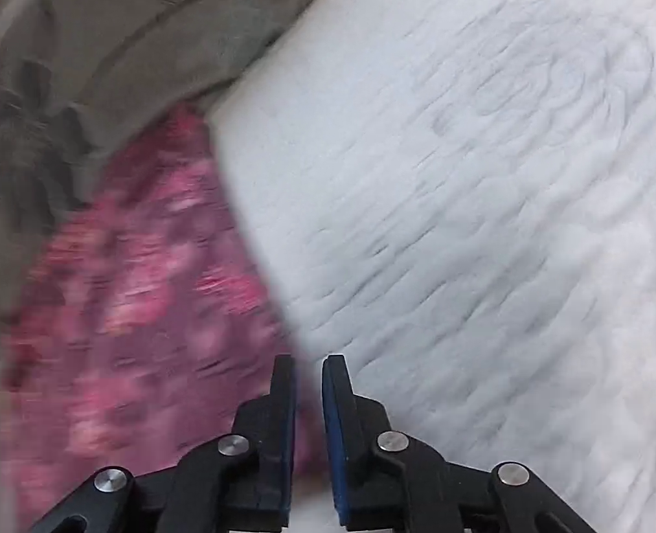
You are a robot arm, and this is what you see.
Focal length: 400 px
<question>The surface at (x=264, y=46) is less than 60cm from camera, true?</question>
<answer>Yes.</answer>
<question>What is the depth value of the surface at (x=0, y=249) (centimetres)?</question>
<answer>The surface at (x=0, y=249) lies at roughly 31.0cm from the camera.</answer>
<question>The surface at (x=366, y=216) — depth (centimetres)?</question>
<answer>Relative to the camera, the surface at (x=366, y=216) sits at a depth of 16.3cm.</answer>
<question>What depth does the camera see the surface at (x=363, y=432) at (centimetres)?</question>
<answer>The surface at (x=363, y=432) is at a depth of 8.6cm.</answer>
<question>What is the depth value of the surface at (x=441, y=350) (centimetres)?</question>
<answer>The surface at (x=441, y=350) is at a depth of 12.7cm.</answer>
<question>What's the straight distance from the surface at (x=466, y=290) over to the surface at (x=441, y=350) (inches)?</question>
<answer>The surface at (x=466, y=290) and the surface at (x=441, y=350) sit about 0.9in from each other.</answer>
